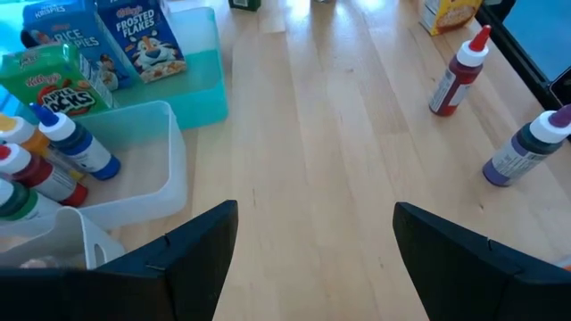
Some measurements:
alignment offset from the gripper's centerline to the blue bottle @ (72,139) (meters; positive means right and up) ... -0.240, -0.025
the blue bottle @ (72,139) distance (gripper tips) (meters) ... 0.311
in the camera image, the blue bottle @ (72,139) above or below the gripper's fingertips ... above
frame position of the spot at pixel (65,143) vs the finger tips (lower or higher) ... higher
